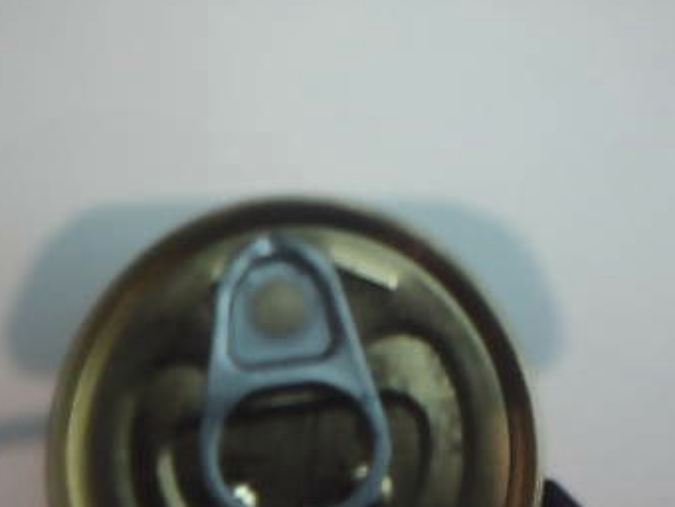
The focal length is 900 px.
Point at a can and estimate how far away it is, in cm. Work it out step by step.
Position in the image: (291, 436)
Opposite edges: (52, 418), (533, 418)
Size in the image = 533 − 52 = 481 px
Physical size ≈ 5.4 cm
Distance = focal length × physical size / size in the image = 900 × 5.4 / 481 = 10.1 cm
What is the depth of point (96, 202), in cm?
15.1
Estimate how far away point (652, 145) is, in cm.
14.5
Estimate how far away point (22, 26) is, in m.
0.163
